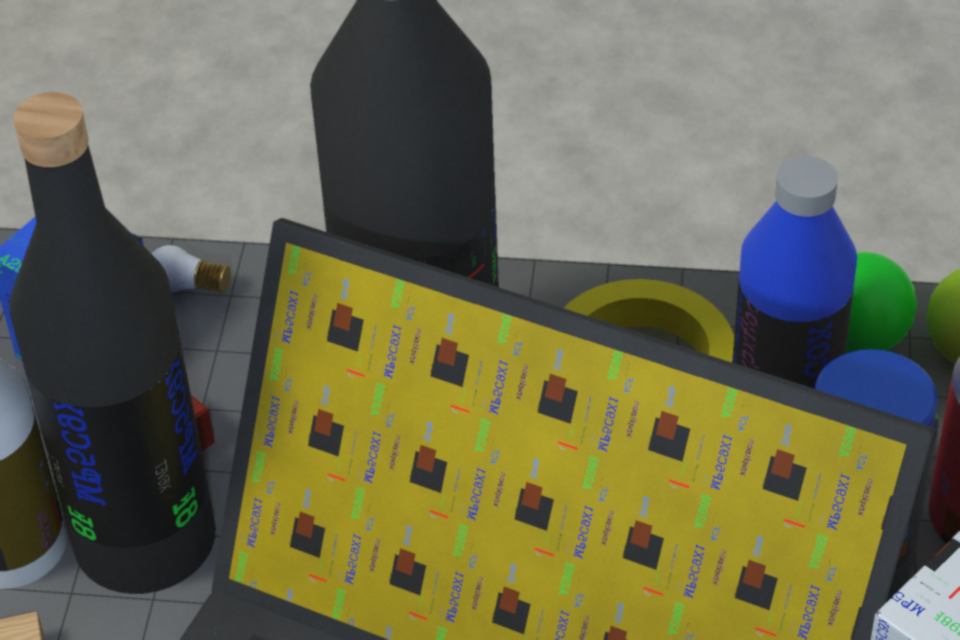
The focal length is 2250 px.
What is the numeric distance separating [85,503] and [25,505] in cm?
3.8

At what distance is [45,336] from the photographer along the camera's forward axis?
1.035 m

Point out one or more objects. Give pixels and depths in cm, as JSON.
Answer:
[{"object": "bottle", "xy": [106, 370], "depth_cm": 104.5}]

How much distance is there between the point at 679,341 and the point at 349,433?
256 millimetres

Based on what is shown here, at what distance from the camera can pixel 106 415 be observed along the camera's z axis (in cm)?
106.7

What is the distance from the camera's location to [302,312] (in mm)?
1096

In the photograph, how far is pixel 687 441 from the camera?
1034mm

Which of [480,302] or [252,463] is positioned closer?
[480,302]

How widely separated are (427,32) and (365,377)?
6.73 inches

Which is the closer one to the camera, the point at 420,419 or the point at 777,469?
the point at 777,469

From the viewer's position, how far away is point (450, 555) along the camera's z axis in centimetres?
109.7

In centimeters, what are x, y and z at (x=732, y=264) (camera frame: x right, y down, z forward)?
(28.6, -6.3, 254.7)

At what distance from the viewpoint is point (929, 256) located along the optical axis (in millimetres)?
2547

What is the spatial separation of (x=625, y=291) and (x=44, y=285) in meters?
0.377

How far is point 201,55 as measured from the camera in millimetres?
2822

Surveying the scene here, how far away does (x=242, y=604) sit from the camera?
1.151 m

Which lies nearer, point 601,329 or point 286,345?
point 601,329

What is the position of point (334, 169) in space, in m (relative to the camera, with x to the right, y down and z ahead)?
(-0.071, -0.073, 1.091)
